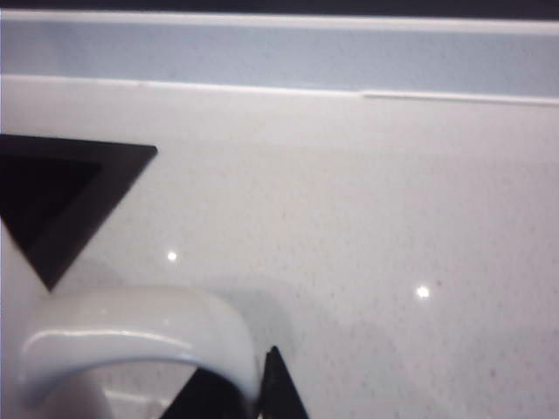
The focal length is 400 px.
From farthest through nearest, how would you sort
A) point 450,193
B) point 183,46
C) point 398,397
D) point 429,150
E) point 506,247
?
point 183,46, point 429,150, point 450,193, point 506,247, point 398,397

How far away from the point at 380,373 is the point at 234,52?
27.6cm

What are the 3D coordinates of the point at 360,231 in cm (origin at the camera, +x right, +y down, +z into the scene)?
(3.9, 1.2, 20.6)

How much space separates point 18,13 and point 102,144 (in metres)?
0.181

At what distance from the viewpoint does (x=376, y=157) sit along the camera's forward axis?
261 millimetres

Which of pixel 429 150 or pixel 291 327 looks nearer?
pixel 291 327

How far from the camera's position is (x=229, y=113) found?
319 mm

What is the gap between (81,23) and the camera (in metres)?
0.338

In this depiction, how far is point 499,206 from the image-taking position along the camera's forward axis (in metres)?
0.218

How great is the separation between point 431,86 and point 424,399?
258 mm

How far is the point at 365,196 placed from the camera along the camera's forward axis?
0.229 m

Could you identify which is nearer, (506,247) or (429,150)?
(506,247)

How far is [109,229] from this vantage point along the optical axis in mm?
215

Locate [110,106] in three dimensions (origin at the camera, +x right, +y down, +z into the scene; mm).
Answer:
(-145, -85, 334)

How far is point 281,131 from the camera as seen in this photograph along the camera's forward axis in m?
0.293

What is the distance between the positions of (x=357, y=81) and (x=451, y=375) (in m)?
0.249

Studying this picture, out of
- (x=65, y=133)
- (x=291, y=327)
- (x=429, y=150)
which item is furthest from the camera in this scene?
(x=65, y=133)

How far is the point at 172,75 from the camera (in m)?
0.354

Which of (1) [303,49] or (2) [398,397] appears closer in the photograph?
(2) [398,397]

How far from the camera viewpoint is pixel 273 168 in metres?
0.255

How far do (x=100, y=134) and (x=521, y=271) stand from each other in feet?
0.926

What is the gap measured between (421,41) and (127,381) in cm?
29.7

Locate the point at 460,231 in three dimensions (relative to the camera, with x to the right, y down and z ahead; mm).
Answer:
(90, 12, 204)
